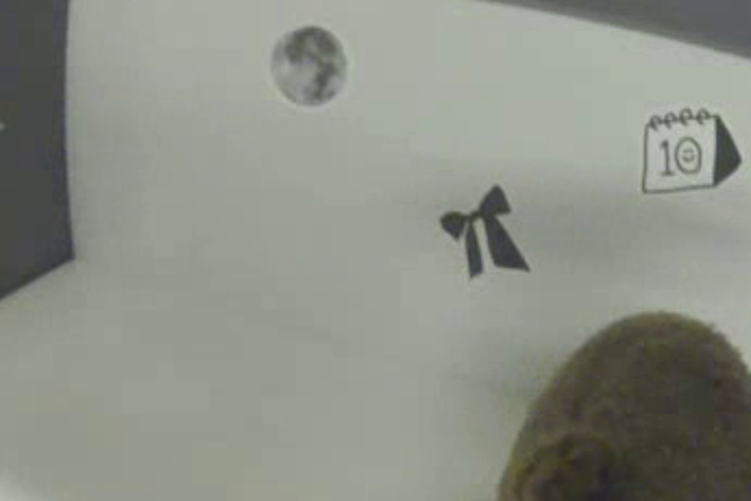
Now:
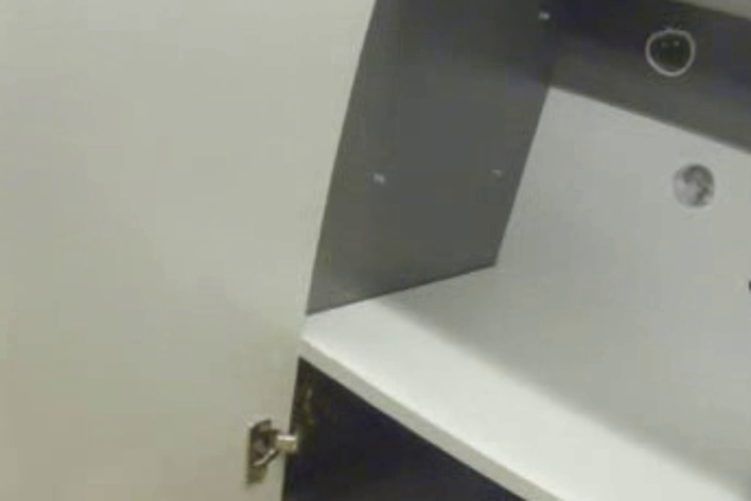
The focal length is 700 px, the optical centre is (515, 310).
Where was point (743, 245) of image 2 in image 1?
[417, 152]
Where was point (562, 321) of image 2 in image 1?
[159, 340]
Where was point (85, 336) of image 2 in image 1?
out of view
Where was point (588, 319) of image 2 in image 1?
[210, 319]
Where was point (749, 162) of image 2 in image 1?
[400, 2]
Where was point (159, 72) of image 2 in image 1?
out of view
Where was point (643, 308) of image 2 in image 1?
[282, 288]
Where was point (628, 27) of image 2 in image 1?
out of view
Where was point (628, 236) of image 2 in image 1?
[225, 176]
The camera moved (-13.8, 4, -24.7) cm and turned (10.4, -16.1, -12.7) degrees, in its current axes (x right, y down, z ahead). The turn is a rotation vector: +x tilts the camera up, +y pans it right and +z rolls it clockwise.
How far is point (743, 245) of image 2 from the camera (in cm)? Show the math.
Match in image 1: (417, 152)
Lens distortion: too large to triangulate
Depth ~ 56.4 cm
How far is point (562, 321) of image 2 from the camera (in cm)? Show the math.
Match in image 1: (159, 340)
Lens distortion: too large to triangulate
Depth ~ 62.0 cm
